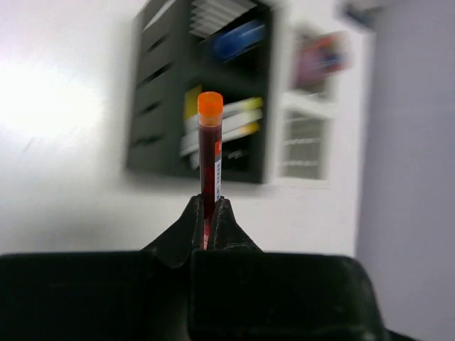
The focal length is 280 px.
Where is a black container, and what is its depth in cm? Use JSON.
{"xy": [175, 63], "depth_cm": 23.1}
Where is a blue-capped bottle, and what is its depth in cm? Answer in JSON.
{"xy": [232, 42], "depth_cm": 23.8}
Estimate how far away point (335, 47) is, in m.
0.315
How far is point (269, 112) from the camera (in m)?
0.291
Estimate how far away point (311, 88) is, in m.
0.350
